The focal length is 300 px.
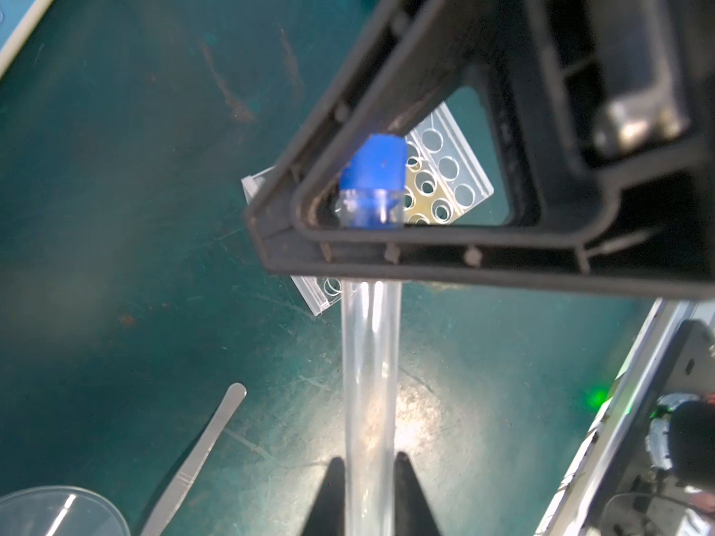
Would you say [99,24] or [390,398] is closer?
[390,398]

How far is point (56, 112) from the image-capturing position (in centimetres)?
17.4

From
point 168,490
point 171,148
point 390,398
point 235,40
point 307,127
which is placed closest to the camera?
point 307,127

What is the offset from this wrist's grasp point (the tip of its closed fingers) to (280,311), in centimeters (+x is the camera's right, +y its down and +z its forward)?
(-4.9, -3.1, 9.4)

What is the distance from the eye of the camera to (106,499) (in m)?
0.149

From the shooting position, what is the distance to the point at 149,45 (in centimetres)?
19.2

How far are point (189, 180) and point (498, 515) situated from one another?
0.287 meters

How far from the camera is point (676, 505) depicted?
22.0 centimetres

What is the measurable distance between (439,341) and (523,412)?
3.31 inches

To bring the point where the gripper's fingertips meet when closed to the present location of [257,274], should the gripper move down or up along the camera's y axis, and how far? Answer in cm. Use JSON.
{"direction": "up", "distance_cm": 5.2}

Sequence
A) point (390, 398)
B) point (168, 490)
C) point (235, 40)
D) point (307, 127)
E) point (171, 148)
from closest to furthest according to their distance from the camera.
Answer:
point (307, 127) < point (390, 398) < point (168, 490) < point (171, 148) < point (235, 40)

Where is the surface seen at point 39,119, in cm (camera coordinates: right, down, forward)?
(-16.9, -7.4, 17.2)

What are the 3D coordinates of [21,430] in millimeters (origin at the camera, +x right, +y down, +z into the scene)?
(-164, 74, 147)

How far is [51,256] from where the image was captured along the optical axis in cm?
16.2

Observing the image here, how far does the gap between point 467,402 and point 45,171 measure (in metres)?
0.280

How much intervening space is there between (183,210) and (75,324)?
77 millimetres

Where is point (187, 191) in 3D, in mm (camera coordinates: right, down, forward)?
(-100, -41, 183)

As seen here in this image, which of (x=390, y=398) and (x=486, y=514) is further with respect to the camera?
(x=486, y=514)

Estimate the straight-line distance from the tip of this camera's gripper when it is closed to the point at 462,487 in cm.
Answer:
14.8

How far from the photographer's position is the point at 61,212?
6.56 inches

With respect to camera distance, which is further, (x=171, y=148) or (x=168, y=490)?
(x=171, y=148)

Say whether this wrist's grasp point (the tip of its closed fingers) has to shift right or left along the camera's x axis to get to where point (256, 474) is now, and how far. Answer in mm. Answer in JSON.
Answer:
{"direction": "left", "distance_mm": 60}

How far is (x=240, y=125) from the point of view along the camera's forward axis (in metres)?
0.197

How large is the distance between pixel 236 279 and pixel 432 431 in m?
0.156

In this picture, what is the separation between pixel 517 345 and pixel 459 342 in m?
0.050

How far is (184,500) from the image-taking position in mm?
157

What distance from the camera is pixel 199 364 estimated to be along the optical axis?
0.556 ft
